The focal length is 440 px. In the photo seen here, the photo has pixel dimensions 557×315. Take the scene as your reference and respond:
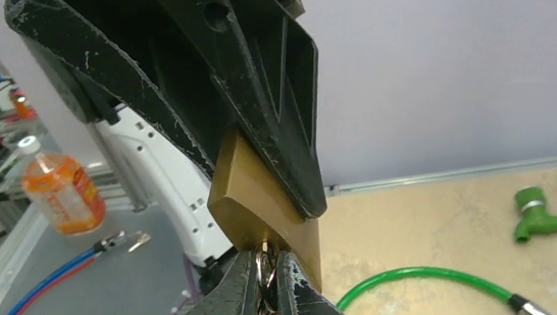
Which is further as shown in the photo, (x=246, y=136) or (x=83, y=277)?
(x=83, y=277)

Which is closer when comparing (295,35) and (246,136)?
(246,136)

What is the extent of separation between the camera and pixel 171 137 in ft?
0.548

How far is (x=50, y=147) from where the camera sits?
100.2 cm

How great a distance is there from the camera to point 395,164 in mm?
806

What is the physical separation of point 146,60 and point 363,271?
1.757ft

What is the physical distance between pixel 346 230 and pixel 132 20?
0.586 m

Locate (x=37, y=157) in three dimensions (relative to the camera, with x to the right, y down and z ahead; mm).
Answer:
(-418, 0, 761)

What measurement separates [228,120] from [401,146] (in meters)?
0.653

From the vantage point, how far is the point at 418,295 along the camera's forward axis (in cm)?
57.7

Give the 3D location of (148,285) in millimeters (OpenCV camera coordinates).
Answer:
(-209, 206, 696)

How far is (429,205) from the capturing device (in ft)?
2.288

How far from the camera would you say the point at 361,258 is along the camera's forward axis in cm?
64.8

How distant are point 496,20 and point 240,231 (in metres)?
0.631

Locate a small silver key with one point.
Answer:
(266,268)

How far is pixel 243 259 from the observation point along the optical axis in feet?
0.420

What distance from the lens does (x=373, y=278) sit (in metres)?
0.603

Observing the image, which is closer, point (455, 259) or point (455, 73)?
point (455, 259)
